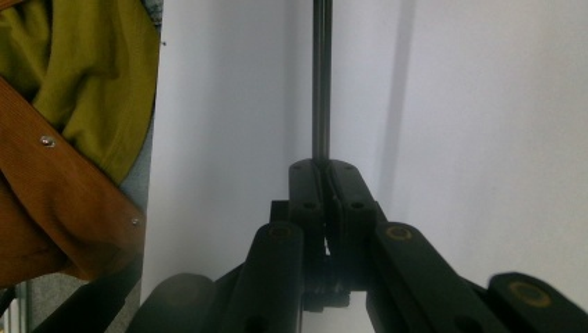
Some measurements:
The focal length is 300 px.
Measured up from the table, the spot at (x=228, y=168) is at 0 cm.
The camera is 16 cm above the table.
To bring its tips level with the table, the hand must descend 5 cm.
